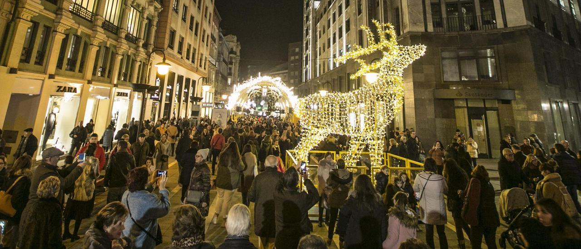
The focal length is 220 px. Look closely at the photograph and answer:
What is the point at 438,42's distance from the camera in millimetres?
15875

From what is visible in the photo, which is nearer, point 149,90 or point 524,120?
point 149,90

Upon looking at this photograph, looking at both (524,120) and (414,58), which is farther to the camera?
(524,120)

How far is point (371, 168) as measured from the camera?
21.3 feet

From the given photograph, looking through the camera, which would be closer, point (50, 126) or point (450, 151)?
point (450, 151)

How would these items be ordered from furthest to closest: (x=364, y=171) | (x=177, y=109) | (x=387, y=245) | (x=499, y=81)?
(x=177, y=109) > (x=499, y=81) > (x=364, y=171) > (x=387, y=245)

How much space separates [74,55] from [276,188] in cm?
1794

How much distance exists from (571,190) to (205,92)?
3766cm

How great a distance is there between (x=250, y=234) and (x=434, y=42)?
18.0 m

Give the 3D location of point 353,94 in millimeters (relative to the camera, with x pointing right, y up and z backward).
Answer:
(2523, 1211, -8711)

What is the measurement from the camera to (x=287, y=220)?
125 inches

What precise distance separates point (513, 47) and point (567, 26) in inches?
437

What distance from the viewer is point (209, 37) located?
35.7 metres

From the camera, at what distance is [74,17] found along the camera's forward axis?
43.5 feet

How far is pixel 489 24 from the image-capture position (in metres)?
15.9

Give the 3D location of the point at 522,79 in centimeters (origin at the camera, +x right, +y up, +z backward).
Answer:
(1546, 301, -1448)

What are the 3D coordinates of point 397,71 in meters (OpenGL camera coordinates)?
(4.22, 2.11, -8.58)

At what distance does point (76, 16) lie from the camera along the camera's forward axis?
13.4m

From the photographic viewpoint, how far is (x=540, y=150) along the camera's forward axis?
730 centimetres

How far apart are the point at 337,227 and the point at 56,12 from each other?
1784 cm

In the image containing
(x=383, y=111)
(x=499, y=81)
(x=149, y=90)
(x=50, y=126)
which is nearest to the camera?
(x=383, y=111)

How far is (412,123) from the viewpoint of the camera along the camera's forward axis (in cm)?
1532

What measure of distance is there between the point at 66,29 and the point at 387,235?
18.8 metres
